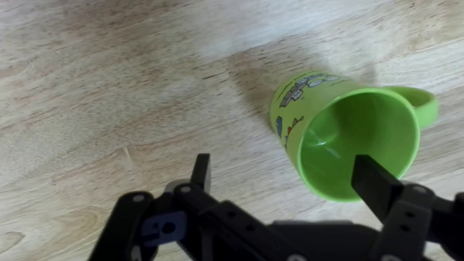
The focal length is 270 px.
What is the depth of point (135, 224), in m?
0.09
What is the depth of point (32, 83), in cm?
23.9
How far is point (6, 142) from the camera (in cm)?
25.7
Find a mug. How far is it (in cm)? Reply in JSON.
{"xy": [342, 118], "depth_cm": 26.3}
